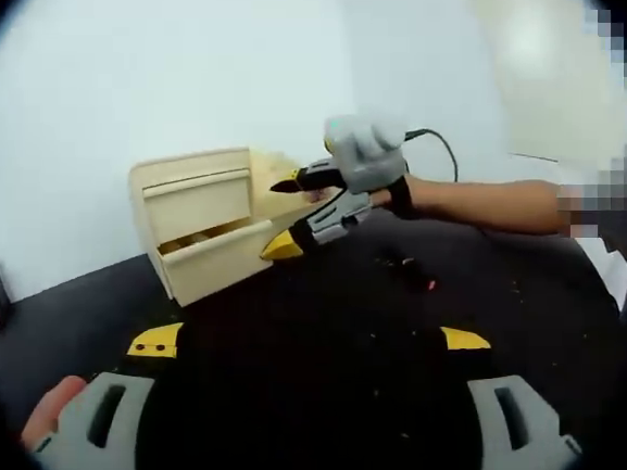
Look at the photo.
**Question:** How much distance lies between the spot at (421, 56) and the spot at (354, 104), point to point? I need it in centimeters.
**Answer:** Straight line: 32 centimeters.

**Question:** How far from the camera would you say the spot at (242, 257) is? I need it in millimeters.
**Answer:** Roughly 239 millimeters from the viewpoint.

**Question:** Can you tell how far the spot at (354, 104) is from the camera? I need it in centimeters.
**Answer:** The camera is 74 centimeters from the spot at (354, 104).

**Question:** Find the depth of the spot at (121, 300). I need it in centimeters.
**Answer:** 20 centimeters or so.

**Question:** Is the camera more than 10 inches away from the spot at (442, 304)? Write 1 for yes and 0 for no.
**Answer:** 0

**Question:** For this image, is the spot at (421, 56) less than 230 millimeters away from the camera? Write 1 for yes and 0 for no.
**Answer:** 0

